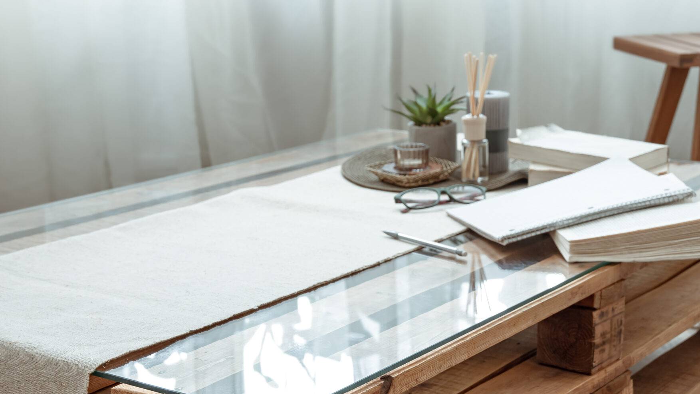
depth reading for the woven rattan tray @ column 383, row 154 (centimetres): 223
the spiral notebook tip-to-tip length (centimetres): 30
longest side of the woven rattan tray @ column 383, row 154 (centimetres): 28
